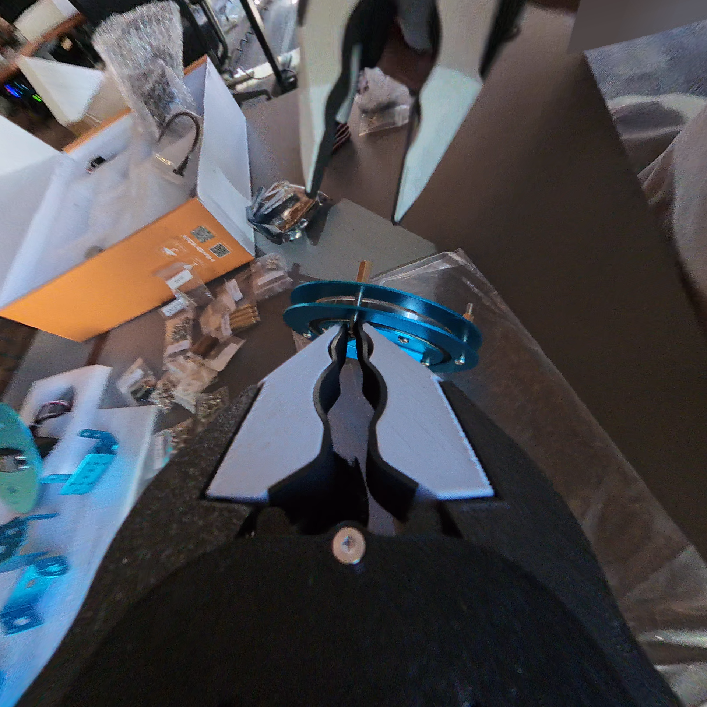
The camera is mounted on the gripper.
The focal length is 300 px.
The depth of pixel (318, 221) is 33.8 centimeters.
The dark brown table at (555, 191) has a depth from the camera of 25.3 centimeters.
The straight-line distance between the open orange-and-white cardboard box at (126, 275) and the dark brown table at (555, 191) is 43.2 centimeters.
